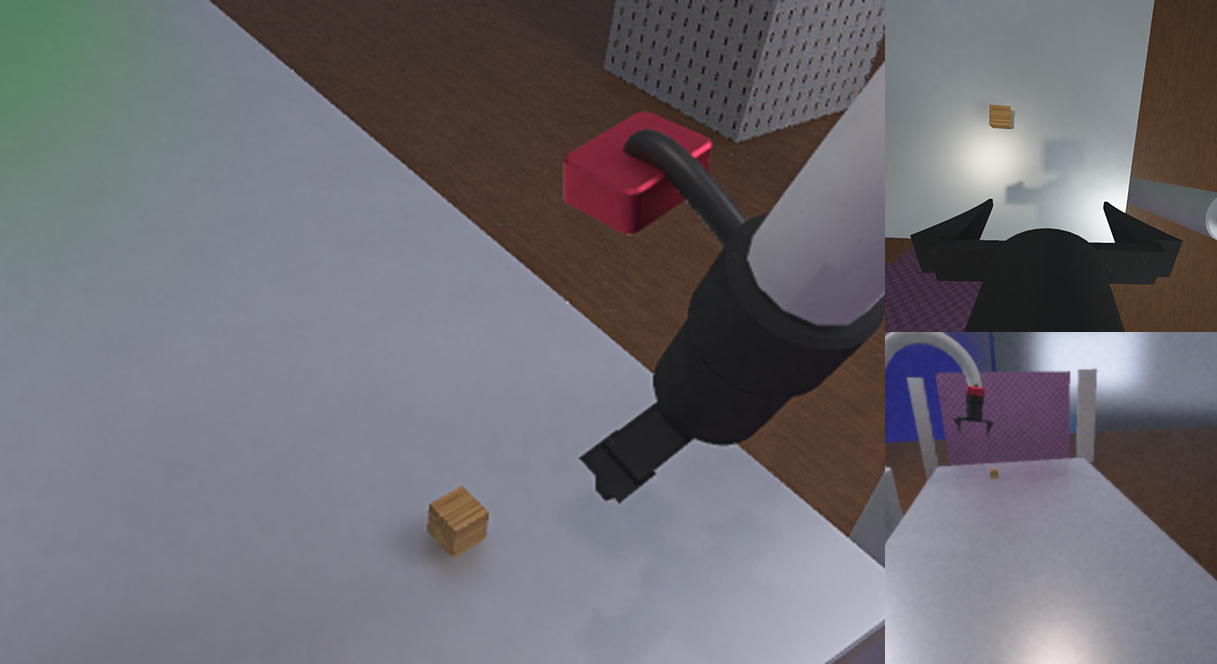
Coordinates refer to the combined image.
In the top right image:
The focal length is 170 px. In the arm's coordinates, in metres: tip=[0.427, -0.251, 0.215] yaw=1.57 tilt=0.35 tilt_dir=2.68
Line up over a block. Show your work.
Block: at (1000, 116)
Spot straight below the gripper: (1035, 181)
Offset right in the picture ≈ -0.053 m
Offset up in the picture ≈ 0.094 m
Picture right, in the arm's axes = (cos(yaw), sin(yaw)) = (cos(1.57), sin(1.57)) = (0.001, 1.000)
Picture up, in the arm's axes = (-sin(yaw), cos(yaw)) = (-1.000, 0.001)
Move = offset right × picture right + offset up × picture up = -0.053 × (0.001, 1.000) + 0.094 × (-1.000, 0.001) = (-0.094, -0.053) m
Goal = tip + move = (0.427, -0.251) + (-0.094, -0.053) = (0.333, -0.304) m
Distance to move = √((-0.094)² + (-0.053)²) = 0.108 m
Lined up before moving (within 0.02 m)? 0.108 ≥ 0.02, so no
